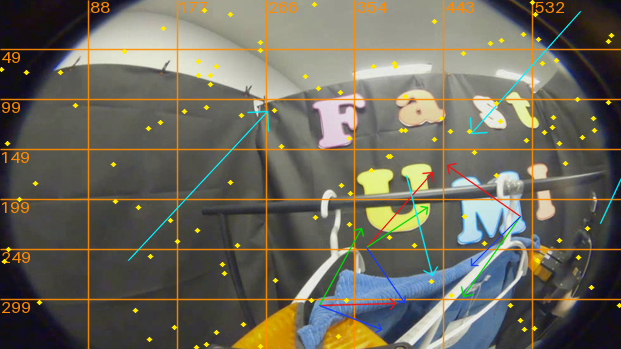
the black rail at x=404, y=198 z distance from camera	230 mm
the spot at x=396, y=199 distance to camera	234 mm
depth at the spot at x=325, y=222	976 mm
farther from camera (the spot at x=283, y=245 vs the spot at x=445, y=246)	the spot at x=283, y=245
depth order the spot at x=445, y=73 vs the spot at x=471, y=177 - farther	the spot at x=445, y=73
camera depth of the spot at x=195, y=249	688 mm
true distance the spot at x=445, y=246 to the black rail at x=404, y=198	748 mm
